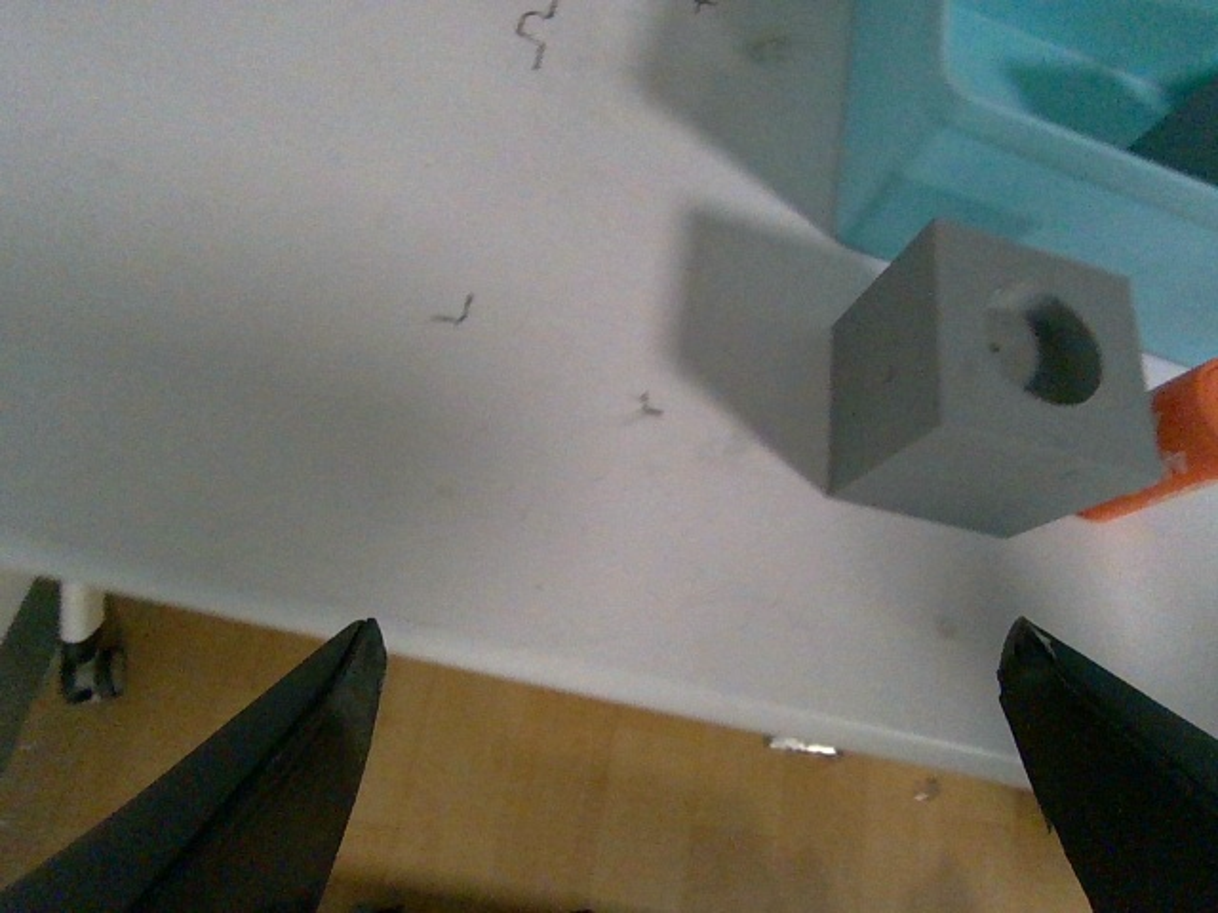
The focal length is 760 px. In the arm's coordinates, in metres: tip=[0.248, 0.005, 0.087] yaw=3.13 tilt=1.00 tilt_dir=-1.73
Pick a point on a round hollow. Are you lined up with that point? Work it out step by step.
Round hollow: pixel (1059, 354)
Spot straight below the gripper: (426, 816)
Offset right in the picture ≈ 0.194 m
Offset up in the picture ≈ 0.145 m
Picture right, in the arm's axes = (cos(yaw), sin(yaw)) = (cos(3.13), sin(3.13)) = (-1.000, 0.012)
Picture up, in the arm's axes = (-sin(yaw), cos(yaw)) = (-0.012, -1.000)
Move = offset right · picture right + offset up · picture up = 0.194 · (-1.000, 0.012) + 0.145 · (-0.012, -1.000) = (-0.196, -0.143) m
New position = tip + move = (0.248, 0.005) + (-0.196, -0.143) = (0.052, -0.138) m
Distance to move = √((-0.196)² + (-0.143)²) = 0.243 m
Lined up (within 0.02 m)? 0.243 ≥ 0.02, so no
